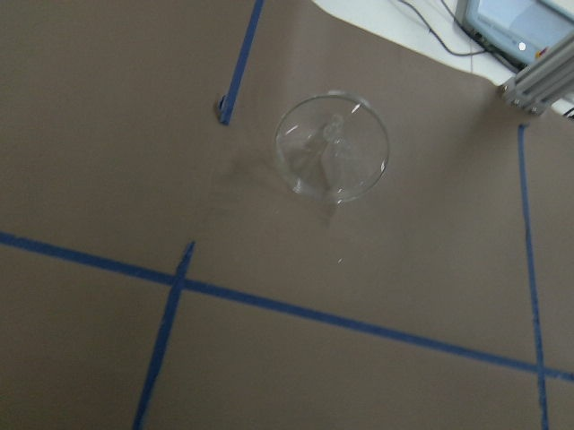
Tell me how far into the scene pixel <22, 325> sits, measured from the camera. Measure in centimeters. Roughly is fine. It's roughly 32 cm from the lens.
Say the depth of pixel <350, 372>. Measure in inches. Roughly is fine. Approximately 15 in.
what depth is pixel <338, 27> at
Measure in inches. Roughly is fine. Depth: 21 in.
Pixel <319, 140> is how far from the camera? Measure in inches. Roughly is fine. Its depth is about 18 in.
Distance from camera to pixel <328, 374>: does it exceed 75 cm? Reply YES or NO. NO
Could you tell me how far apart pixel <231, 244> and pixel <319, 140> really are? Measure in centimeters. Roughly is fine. Straight line: 16 cm.
